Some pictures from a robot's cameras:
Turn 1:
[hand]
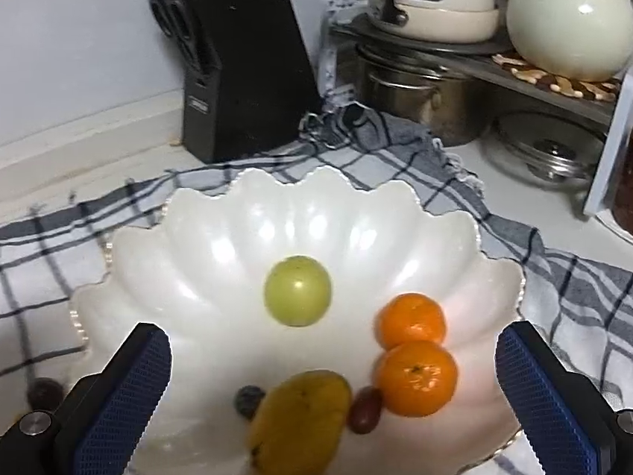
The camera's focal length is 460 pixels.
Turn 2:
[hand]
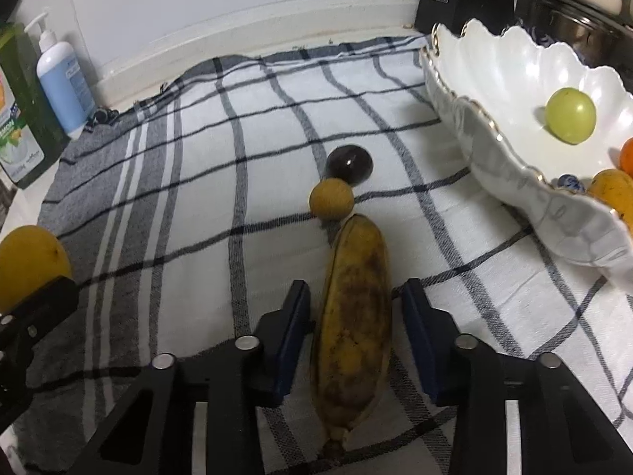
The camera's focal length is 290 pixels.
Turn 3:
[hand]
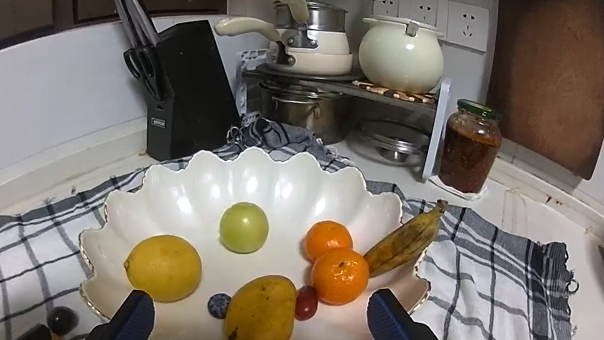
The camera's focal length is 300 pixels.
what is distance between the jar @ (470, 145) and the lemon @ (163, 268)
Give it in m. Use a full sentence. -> Going straight from the jar @ (470, 145) to the lemon @ (163, 268) covers 0.457 m.
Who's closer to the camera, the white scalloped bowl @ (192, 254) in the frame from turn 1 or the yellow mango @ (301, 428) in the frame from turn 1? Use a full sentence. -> In the depth comparison of the white scalloped bowl @ (192, 254) in the frame from turn 1 and the yellow mango @ (301, 428) in the frame from turn 1, the closer one is the yellow mango.
